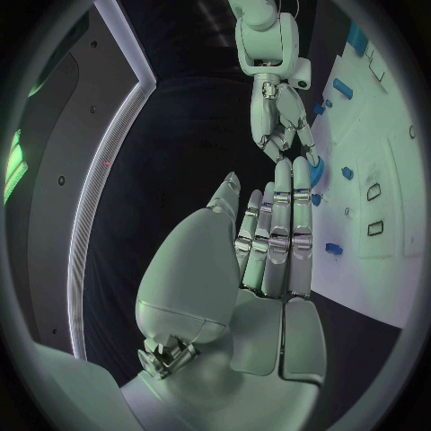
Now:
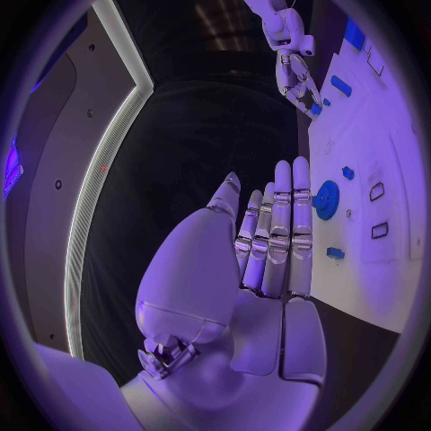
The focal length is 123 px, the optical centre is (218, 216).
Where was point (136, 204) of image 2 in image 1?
[139, 199]
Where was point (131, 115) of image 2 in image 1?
[134, 111]
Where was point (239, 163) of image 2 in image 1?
[241, 160]
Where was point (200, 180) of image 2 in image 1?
[203, 176]
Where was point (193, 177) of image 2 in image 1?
[196, 173]
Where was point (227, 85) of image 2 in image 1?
[230, 82]
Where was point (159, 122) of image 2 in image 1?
[162, 118]
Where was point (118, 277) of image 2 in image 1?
[120, 271]
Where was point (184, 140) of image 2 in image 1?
[187, 137]
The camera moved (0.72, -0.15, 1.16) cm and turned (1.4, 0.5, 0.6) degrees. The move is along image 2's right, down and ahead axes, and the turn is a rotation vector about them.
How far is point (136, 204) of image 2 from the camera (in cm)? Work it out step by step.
In image 1: (139, 199)
Lens distortion: too large to triangulate
Depth ~ 74.4 cm
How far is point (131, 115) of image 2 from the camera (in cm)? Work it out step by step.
In image 1: (134, 111)
Lens distortion: too large to triangulate
Depth ~ 91.9 cm
